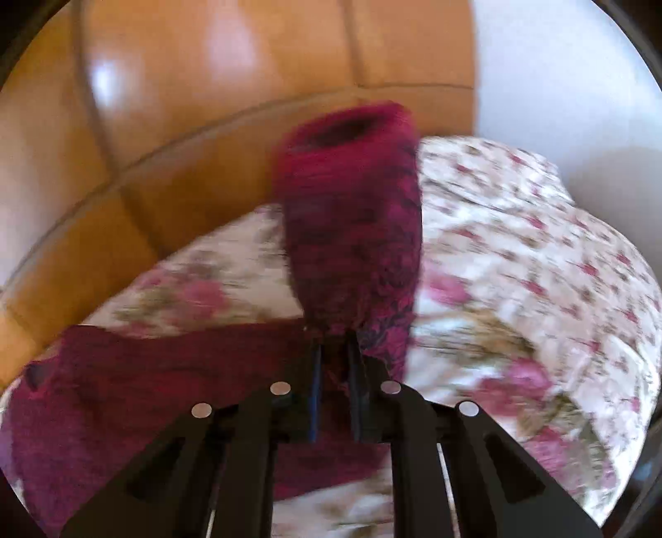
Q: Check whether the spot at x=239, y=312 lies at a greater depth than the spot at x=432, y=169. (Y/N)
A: N
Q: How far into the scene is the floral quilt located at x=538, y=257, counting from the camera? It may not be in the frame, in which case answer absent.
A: 23.6cm
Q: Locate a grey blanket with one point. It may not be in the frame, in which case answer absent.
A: absent
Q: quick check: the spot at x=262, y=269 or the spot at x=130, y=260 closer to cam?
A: The spot at x=262, y=269
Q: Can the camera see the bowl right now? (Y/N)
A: N
